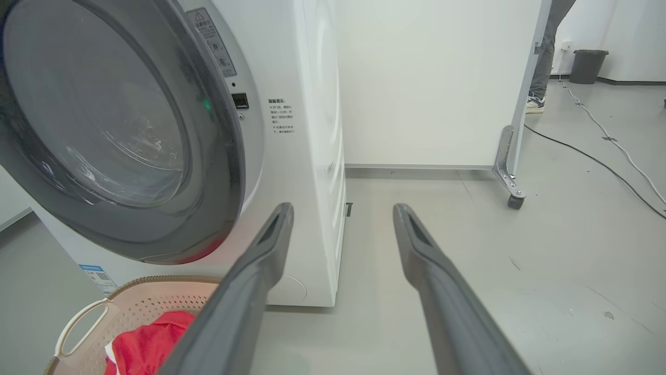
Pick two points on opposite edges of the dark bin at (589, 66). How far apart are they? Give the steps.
Physical size ≈ 24.0 cm
Opposite edges: (573, 63), (600, 68)
Size in the image = √((600 − 573)² + (68 − 63)²) = 27 px
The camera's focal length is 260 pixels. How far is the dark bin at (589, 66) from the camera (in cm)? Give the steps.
Depth = focal length × physical size / size in the image = 260 × 24.0 / 27 = 231.1 cm
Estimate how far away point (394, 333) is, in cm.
53.5
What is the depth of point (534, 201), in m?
0.885
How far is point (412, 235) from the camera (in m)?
0.093
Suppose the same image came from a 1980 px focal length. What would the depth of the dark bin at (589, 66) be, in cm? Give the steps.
Depth = focal length × physical size / size in the image = 1980 × 24.0 / 27 = 1760.0 cm
